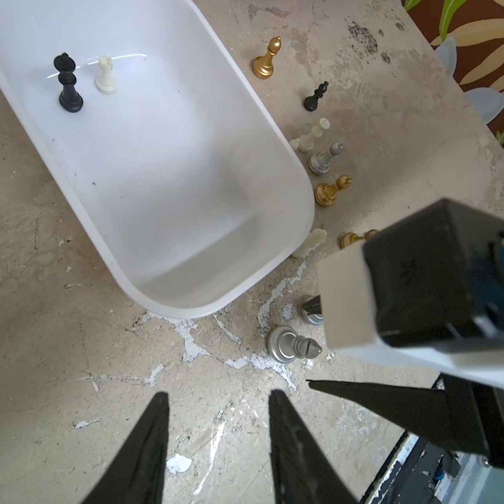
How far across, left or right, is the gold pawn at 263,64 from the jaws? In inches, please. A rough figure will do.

right 2

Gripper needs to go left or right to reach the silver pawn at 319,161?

right

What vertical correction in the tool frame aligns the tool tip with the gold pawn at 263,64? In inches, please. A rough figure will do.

up 5

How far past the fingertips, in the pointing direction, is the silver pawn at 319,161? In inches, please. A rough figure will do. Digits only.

10

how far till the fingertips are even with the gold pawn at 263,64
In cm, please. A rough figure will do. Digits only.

31

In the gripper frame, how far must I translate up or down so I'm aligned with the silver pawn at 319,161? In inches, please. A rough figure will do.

up 1

